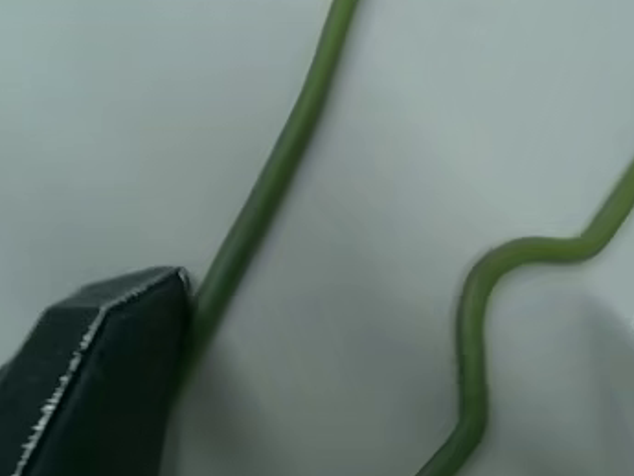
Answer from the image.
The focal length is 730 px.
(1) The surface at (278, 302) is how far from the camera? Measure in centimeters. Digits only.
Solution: 10.2
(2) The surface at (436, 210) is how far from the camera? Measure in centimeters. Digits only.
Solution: 11.2
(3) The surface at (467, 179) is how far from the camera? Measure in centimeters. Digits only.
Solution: 11.5
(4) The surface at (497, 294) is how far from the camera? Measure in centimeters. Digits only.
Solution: 11.0
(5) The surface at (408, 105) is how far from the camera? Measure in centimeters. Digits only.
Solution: 11.6
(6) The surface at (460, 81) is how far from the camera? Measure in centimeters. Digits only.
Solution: 12.0
